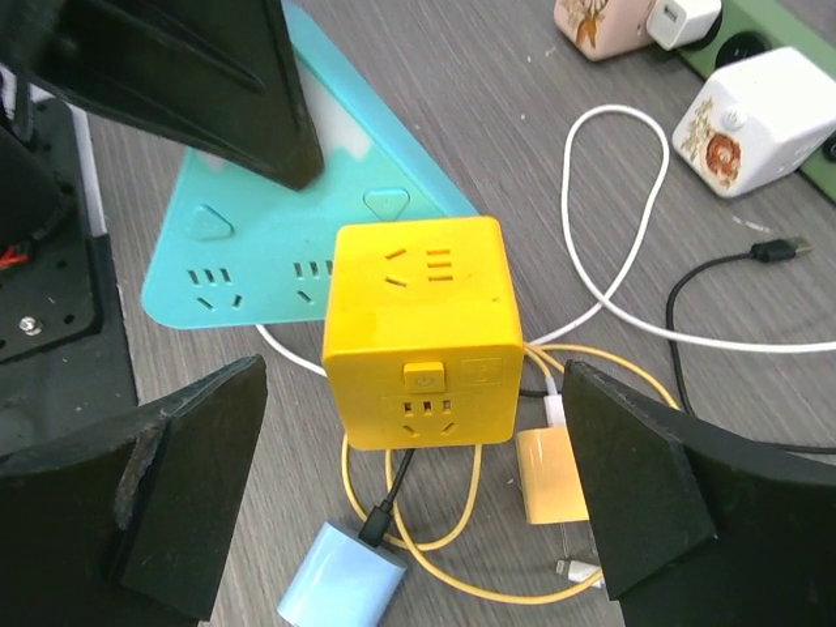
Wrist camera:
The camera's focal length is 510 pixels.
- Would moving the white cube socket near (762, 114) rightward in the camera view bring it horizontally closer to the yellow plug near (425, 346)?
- No
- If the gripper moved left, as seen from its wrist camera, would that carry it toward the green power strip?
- No
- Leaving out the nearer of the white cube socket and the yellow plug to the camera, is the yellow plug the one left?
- No
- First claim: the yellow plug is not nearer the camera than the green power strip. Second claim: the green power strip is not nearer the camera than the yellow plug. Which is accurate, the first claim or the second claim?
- The second claim
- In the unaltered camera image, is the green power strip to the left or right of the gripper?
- Right
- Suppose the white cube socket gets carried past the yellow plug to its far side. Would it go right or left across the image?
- Left
